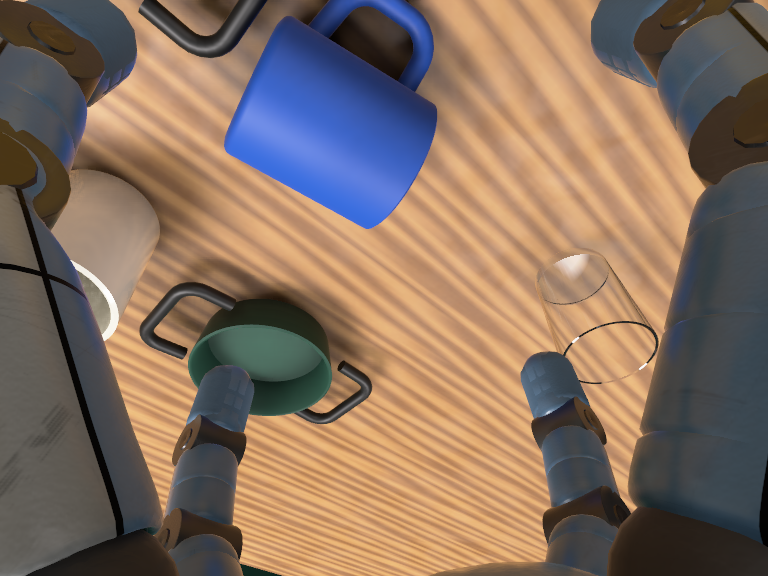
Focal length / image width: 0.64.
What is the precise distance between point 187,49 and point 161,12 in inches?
0.70

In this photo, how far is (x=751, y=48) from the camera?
0.214 ft

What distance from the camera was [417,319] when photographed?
40.5cm

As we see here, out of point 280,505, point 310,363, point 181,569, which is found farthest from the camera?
point 280,505

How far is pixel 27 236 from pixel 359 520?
0.657m

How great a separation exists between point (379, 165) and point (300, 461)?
0.402 metres

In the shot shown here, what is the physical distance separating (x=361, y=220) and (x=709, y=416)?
0.740 feet

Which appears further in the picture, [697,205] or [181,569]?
[181,569]

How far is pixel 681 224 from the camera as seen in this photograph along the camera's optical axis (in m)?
0.351

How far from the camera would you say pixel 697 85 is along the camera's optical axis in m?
0.069

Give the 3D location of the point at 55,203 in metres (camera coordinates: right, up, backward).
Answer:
(-0.040, 0.010, -0.061)

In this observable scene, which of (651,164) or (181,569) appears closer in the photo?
(181,569)

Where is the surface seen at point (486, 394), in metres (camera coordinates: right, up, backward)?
(0.097, -0.101, -0.473)

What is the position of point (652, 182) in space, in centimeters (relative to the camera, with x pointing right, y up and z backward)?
(17.7, 6.9, -32.8)

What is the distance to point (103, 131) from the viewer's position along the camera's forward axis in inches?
11.62

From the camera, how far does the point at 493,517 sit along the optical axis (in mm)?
643

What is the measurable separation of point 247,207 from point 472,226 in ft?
0.504

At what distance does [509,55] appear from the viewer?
0.274 meters

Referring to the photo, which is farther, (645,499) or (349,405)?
(349,405)

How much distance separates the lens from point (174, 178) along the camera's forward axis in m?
0.316

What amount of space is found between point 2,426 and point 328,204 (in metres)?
0.222

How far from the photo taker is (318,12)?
0.257 meters

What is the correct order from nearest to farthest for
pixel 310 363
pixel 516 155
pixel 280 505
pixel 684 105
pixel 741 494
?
pixel 741 494 < pixel 684 105 < pixel 516 155 < pixel 310 363 < pixel 280 505
